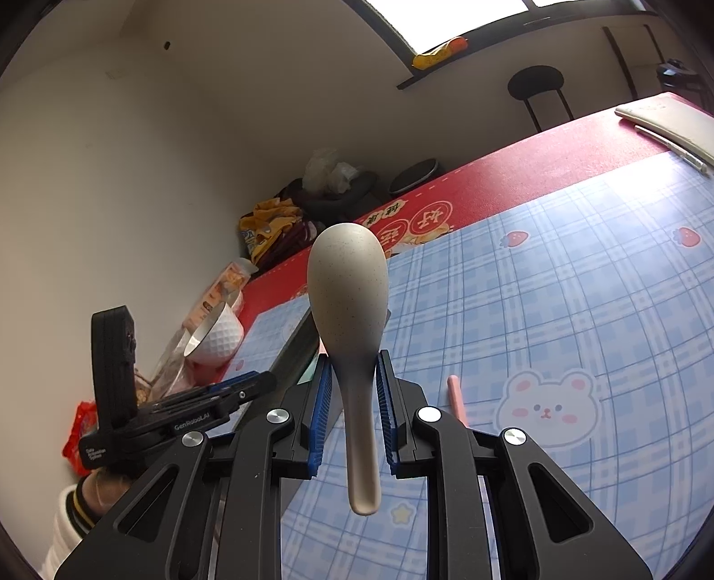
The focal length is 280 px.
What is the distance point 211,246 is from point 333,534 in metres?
1.034

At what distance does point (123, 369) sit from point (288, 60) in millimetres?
1323

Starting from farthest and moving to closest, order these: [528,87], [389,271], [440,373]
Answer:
1. [528,87]
2. [389,271]
3. [440,373]

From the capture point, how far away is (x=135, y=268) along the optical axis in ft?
2.294

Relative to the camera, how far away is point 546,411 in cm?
12.2

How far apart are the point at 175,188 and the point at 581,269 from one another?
1193mm

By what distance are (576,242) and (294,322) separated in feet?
1.254

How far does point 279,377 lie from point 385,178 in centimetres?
111.0

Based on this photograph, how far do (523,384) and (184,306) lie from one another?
37.69 inches

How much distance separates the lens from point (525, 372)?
0.491ft

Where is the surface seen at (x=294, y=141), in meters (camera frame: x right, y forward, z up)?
(-0.292, 1.175, 0.710)

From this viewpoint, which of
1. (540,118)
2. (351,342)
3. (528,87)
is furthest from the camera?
(540,118)

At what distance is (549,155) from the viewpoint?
286 mm

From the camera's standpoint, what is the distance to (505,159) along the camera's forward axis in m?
0.356

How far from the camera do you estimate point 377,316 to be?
0.108 metres

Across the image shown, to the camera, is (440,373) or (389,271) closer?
(440,373)

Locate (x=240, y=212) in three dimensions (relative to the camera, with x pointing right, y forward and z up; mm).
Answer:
(-499, 1095, 334)

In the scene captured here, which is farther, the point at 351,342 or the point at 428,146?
the point at 428,146

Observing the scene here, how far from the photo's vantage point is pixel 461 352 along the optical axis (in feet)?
0.644

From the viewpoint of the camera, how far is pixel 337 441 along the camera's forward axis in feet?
0.679

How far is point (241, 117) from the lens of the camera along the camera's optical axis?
1127mm

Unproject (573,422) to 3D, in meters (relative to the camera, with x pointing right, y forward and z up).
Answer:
(0.120, 0.105, -0.071)

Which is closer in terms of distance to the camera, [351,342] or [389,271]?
[351,342]
